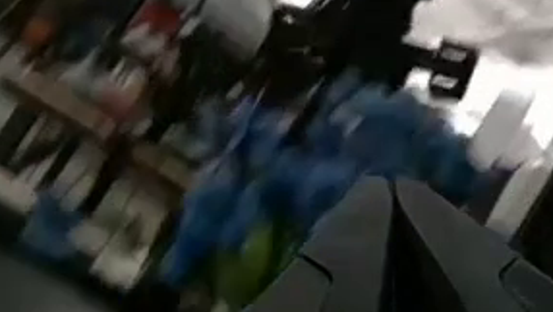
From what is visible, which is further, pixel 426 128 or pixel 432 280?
pixel 426 128

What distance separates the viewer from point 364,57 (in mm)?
508

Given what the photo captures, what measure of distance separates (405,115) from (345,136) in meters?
0.03

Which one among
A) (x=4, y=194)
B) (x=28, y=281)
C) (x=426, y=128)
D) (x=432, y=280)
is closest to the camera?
(x=432, y=280)

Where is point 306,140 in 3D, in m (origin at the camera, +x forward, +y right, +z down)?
(0.342, 0.017, -0.009)

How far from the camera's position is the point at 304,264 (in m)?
0.07

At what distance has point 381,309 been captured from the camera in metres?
0.07

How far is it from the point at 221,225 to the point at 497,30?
4656mm

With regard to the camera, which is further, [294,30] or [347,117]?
[294,30]

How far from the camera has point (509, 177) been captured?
426.0 centimetres

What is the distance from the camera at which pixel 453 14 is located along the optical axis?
465.2 centimetres

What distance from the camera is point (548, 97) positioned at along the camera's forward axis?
438.0cm

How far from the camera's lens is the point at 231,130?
35.1cm

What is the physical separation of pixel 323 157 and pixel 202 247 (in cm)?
7.7

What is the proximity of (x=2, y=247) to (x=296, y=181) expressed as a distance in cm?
50.1

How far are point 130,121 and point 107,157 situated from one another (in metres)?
0.25

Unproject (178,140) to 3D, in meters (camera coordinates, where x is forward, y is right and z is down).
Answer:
(1.967, -0.294, -0.051)

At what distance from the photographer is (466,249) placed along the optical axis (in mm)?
76

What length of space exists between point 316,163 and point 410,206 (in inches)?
9.42

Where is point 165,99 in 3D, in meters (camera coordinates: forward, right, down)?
(1.941, -0.333, -0.174)

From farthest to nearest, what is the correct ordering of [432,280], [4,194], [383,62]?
[4,194] > [383,62] > [432,280]

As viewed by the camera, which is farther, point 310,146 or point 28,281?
point 28,281

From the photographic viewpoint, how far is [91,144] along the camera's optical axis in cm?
172.5
